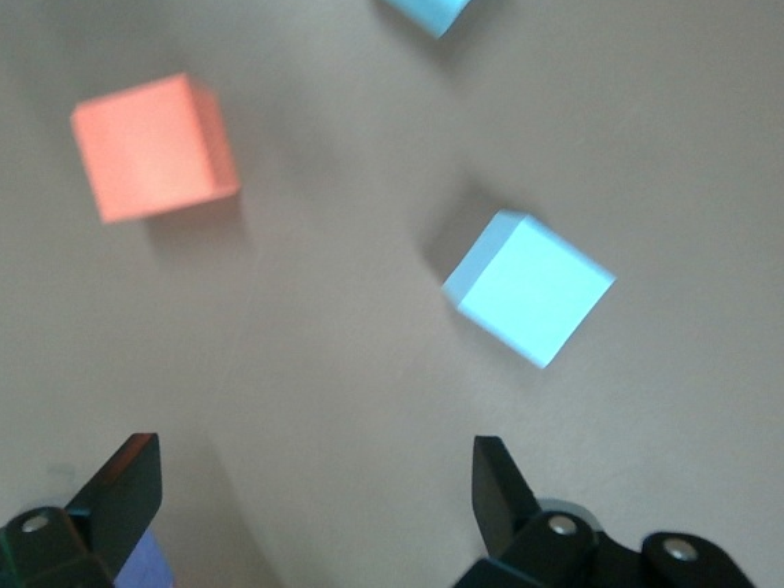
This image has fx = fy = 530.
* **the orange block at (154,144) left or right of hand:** Left.
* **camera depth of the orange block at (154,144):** 273 mm.
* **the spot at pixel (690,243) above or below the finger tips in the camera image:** Above.
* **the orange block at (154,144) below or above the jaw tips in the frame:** Above.
